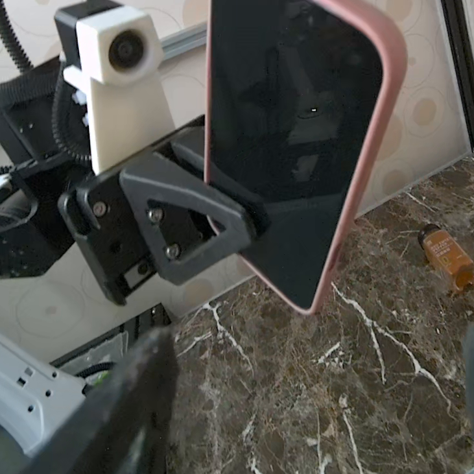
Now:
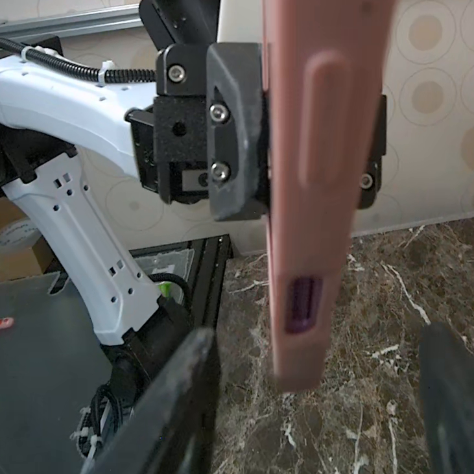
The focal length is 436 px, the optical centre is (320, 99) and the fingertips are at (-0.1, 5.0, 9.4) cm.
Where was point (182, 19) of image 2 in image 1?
[29, 125]
